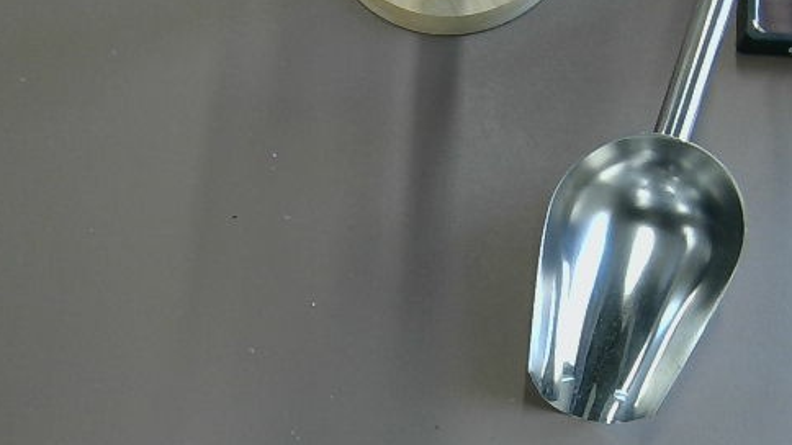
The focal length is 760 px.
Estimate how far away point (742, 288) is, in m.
0.407
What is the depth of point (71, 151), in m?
0.454
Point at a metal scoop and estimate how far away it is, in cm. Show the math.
Position in the image: (643, 228)
Edges: (585, 157), (742, 236)
Size in pixels = sqrt((742 - 585)**2 + (236 - 157)**2) = 176 px
Real size ~ 8.5 cm
Depth = focal length * real size / size in pixels = 760 * 8.5 / 176 = 36.7 cm
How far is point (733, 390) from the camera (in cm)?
39.7
